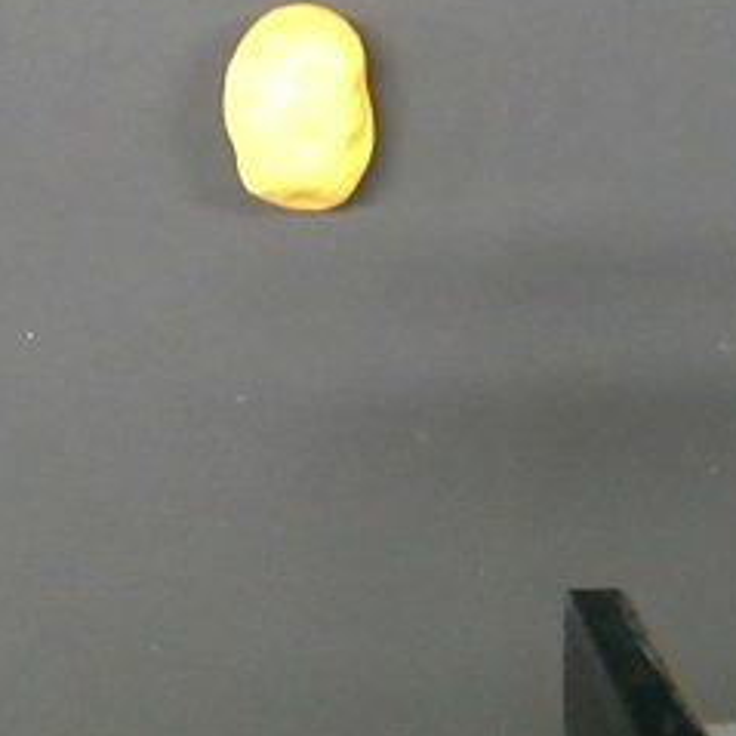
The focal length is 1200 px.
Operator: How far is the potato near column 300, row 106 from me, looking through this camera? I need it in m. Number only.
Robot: 0.519
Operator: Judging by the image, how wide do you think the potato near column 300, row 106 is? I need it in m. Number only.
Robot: 0.067
